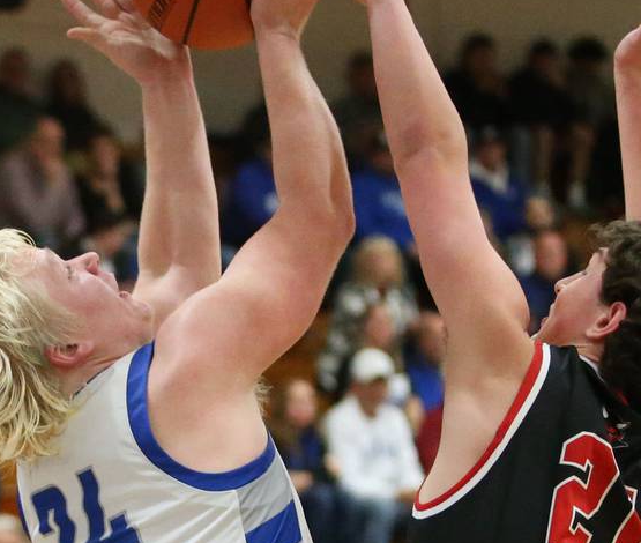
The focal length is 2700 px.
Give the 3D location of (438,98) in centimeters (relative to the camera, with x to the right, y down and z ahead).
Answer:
(20, -29, 458)

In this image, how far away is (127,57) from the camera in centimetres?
551

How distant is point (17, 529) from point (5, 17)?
882cm

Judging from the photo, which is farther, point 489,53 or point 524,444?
point 489,53

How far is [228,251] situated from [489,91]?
6207 mm

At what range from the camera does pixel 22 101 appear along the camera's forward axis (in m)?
17.9

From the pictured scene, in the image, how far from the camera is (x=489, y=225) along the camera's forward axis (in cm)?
1853

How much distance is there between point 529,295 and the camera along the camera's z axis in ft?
56.0

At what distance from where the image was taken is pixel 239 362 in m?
4.51

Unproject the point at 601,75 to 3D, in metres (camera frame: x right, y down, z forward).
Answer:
(2.55, -1.78, 24.52)

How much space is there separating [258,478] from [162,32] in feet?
3.91

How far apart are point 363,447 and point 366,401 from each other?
306 millimetres

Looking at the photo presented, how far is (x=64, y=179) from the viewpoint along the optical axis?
1612 centimetres

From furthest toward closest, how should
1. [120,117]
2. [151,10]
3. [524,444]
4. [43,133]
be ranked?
[120,117] > [43,133] > [151,10] > [524,444]

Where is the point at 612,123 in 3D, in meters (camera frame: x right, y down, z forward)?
(2.50, -1.27, 23.13)

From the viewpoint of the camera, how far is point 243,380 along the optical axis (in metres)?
4.53

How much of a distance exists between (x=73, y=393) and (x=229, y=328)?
1.16 feet

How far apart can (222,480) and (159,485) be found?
104 mm

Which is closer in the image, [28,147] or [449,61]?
[28,147]

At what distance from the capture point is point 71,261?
492 centimetres

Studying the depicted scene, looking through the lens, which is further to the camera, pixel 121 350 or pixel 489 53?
pixel 489 53

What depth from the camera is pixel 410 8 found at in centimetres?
2272

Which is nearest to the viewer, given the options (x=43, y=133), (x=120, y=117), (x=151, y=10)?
(x=151, y=10)
